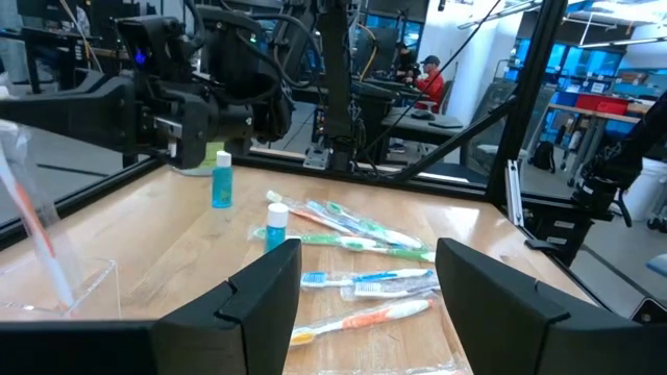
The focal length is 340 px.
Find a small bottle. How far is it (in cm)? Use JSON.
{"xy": [223, 183], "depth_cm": 53.5}
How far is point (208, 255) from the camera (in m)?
0.419
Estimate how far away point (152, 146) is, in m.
0.280
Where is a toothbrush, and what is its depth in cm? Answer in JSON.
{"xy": [406, 308], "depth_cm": 37.0}
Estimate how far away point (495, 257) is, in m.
0.522
